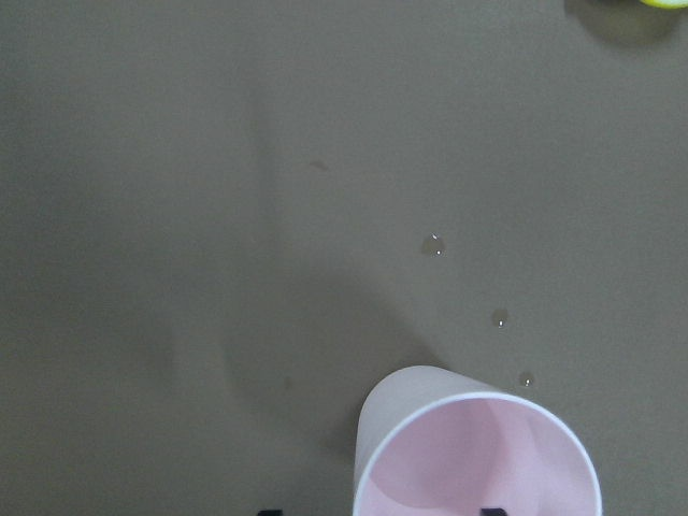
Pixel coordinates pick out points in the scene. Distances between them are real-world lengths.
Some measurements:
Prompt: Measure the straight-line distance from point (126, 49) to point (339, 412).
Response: Approx. 18.8 cm

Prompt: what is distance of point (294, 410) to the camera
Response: Approx. 22.7 cm

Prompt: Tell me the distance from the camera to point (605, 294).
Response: Approx. 23.8 cm

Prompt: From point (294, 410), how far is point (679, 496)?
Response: Approx. 19.3 cm

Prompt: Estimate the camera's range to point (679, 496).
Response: Approx. 24.1 cm

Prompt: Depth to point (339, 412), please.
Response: Approx. 22.9 cm

